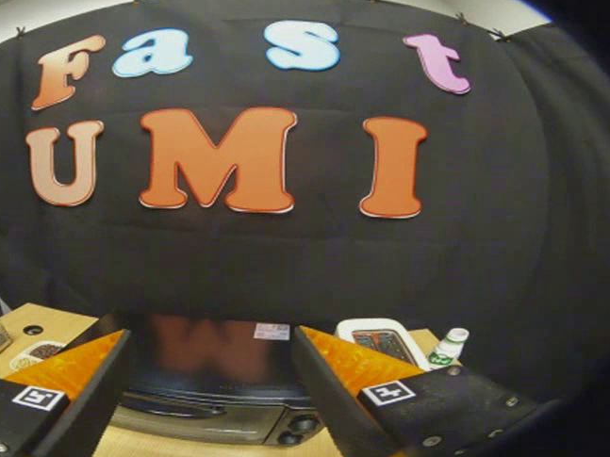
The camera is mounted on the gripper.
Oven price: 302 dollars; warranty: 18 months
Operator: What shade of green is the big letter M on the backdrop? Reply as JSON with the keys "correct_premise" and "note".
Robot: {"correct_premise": false, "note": "The big letter M is orange, not green."}
Operator: What's the distance from my viewpoint to the surface at [394, 289] in cm? Digits only.
Robot: 77.4
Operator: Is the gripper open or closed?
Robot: The gripper is open.
Operator: Say which is more distant from the camera: the toaster oven near [214, 389] or the green label near [449, 347].
Robot: green label
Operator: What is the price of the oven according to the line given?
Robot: The oven's price is 302 dollars.
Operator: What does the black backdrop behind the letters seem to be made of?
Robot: It seems to be made of fabric.
